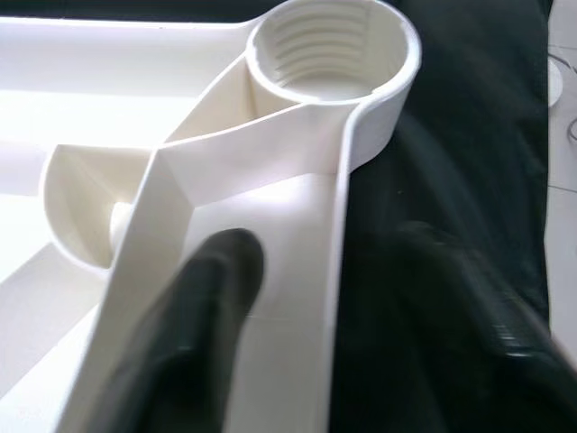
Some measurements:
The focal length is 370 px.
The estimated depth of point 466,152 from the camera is 147 mm.
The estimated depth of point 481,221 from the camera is 130 mm.
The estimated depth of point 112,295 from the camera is 94 mm.
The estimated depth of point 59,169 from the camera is 126 mm.
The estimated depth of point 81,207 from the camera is 130 mm.
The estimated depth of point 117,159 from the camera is 129 mm.
